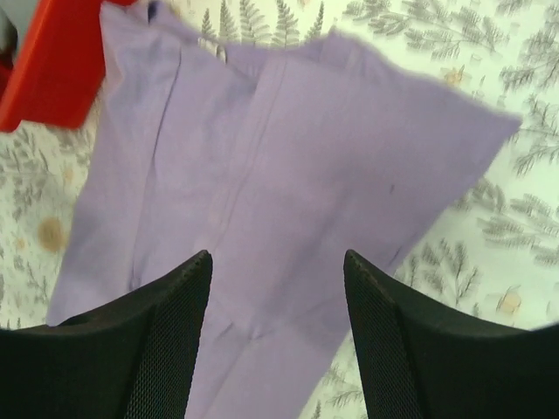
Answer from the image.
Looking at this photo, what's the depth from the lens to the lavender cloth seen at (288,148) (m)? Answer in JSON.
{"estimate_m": 0.265}
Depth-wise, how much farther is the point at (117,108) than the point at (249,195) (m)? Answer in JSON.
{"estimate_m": 0.048}
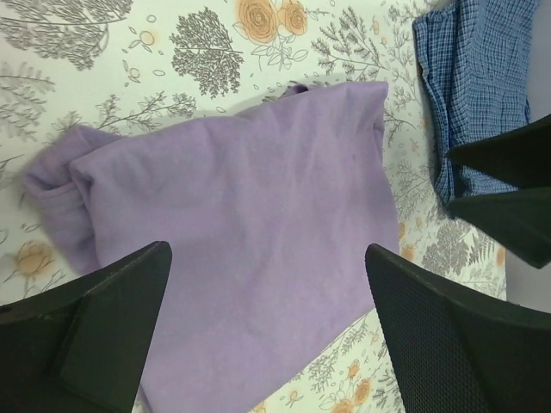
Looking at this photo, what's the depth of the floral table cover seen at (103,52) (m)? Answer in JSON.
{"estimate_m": 0.207}
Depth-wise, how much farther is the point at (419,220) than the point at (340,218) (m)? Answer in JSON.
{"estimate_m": 0.123}
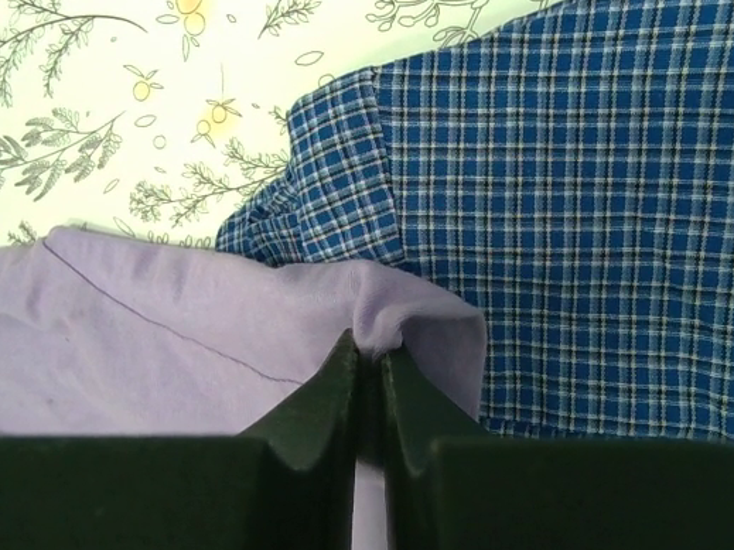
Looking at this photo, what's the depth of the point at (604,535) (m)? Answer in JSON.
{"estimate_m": 0.030}
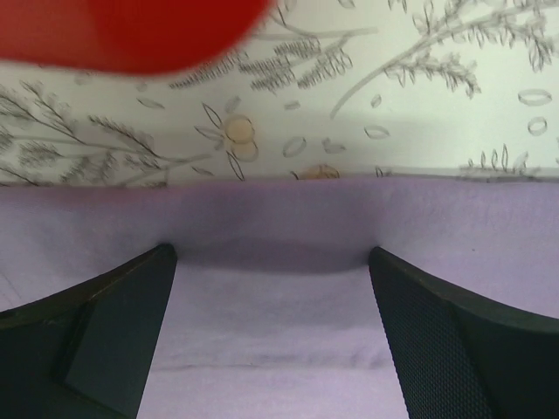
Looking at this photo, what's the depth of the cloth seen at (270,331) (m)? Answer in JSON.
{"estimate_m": 0.174}
